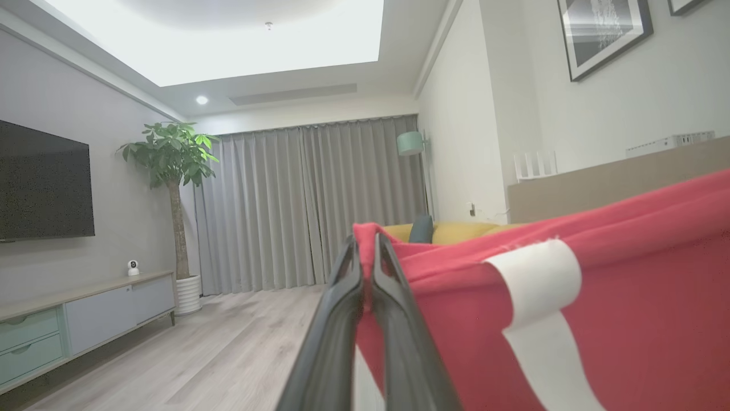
**Question:** Calculate the distance from the yellow cushion at column 451, row 230 to the potted plant at column 171, row 165. Answer in centimeters.
**Answer:** 275 centimetres

**Question:** Let me know the depth of the potted plant at column 171, row 165. Answer in centimeters.
**Answer:** 277 centimetres

**Question:** So how far is the surface at column 456, row 49 from the low cabinet at column 69, row 320 in centimeters?
**Answer:** 317 centimetres

**Question:** The surface at column 168, row 103 from the surface at column 546, row 33, distance in centimeters?
**Answer:** 376 centimetres

**Question:** How far is the yellow cushion at column 451, row 230 from where the picture was taken in centimeters?
**Answer:** 191 centimetres

